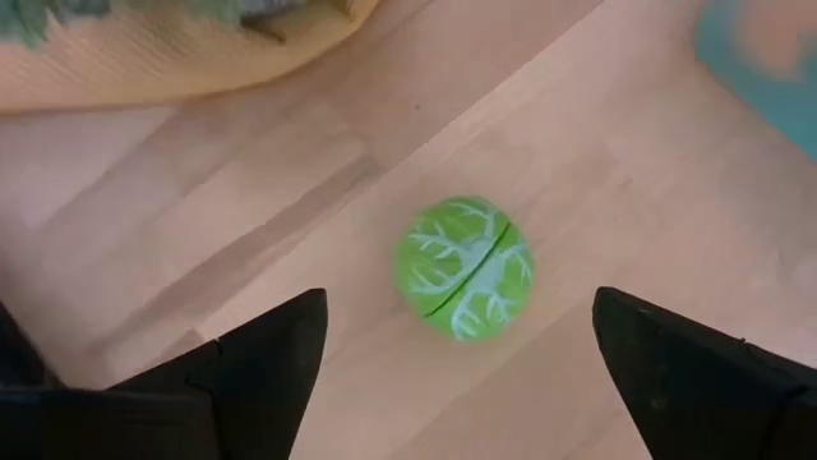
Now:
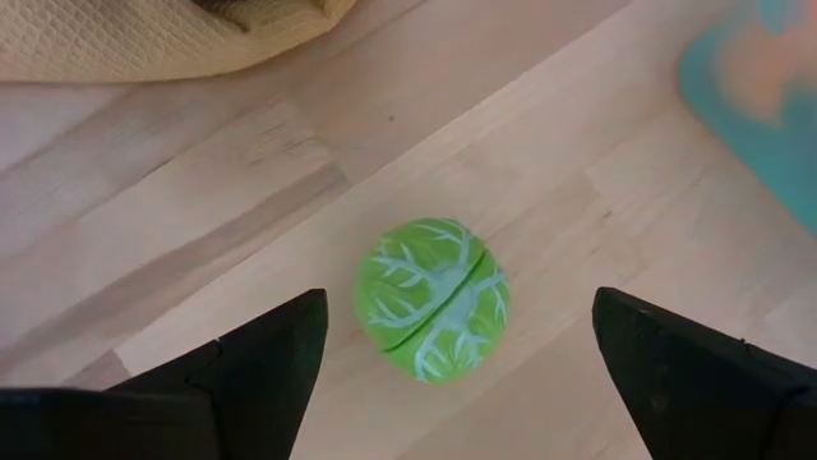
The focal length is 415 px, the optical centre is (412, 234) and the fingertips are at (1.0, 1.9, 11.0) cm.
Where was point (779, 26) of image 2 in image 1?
out of view
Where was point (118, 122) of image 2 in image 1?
[179, 132]
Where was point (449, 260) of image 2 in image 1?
[477, 232]
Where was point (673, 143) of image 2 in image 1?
[691, 108]
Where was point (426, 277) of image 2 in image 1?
[457, 249]
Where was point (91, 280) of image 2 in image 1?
[173, 267]
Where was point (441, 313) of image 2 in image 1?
[472, 280]
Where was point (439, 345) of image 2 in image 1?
[472, 308]
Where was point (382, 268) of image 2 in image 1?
[418, 243]
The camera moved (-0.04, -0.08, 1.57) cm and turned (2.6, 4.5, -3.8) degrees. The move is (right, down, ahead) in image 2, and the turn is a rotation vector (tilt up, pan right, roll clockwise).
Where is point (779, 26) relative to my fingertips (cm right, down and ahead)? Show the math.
In image 1: out of view, so can't triangulate
Estimated depth ≈ 13.1 cm
Right of the camera = (x − centre x) × depth ÷ focal length = (779 − 412) × 13.1 ÷ 415 = 11.6 cm
Down from the camera = (y − centre y) × depth ÷ focal length = (26 − 234) × 13.1 ÷ 415 = -6.6 cm
From the fingertips = (right, down, depth) − fingertips = (11.6, -6.6, 13.1) − (1.0, 1.9, 11.0) = (10.6, -8.5, 2.1) cm
Between the fingers? no
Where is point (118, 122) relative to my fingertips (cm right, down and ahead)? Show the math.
In image 1: (179, 132)
Lens distortion: small, but the shift is too small to rely on once the turn is undone
Estimated depth ≈ 13.7 cm
Right of the camera ≈ -9.9 cm
Down from the camera ≈ -3.8 cm
From the fingertips = (right, down, depth) − fingertips = (-9.9, -3.8, 13.7) − (1.0, 1.9, 11.0) = (-10.9, -5.7, 2.7) cm
Between the fingers? no
